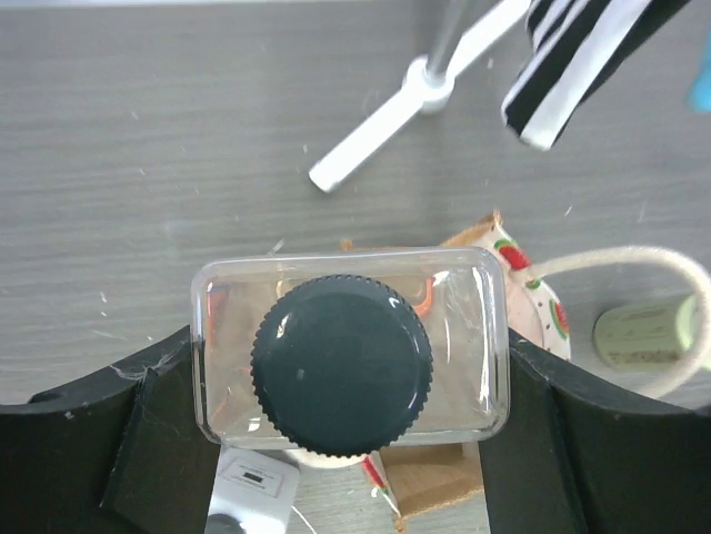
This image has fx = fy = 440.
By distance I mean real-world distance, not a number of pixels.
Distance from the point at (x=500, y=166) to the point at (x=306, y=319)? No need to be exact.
0.48 metres

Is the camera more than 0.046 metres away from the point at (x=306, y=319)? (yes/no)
Yes

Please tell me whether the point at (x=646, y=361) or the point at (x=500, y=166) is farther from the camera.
The point at (x=500, y=166)

